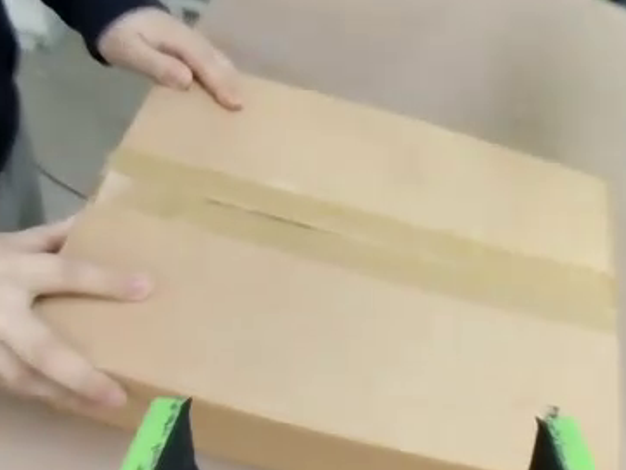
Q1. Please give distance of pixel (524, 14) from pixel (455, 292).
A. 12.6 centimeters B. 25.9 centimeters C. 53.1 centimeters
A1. C

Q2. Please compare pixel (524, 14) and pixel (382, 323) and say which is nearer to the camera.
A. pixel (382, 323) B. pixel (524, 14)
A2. A

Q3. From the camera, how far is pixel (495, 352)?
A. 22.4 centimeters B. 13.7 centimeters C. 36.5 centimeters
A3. C

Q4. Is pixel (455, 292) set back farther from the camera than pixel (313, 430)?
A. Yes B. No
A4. A

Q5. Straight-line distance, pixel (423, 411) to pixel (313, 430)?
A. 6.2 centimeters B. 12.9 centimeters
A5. A

